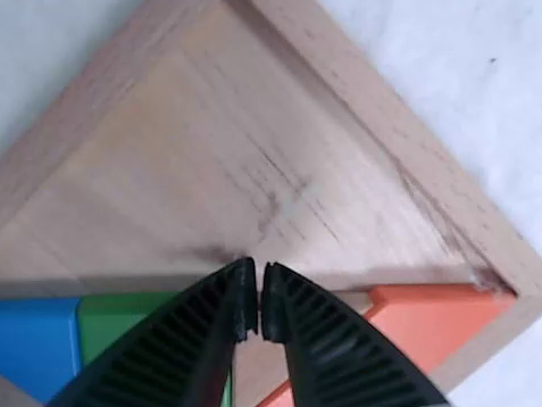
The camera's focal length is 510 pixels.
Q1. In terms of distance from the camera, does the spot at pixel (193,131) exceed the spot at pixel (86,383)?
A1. Yes.

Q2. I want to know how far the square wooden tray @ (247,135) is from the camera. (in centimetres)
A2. About 11.2 centimeters.

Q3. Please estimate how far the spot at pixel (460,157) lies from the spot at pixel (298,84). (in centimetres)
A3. About 4.3 centimeters.

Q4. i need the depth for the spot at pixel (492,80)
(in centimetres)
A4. About 11.6 centimeters.

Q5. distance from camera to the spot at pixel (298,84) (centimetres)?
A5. About 11.0 centimeters.

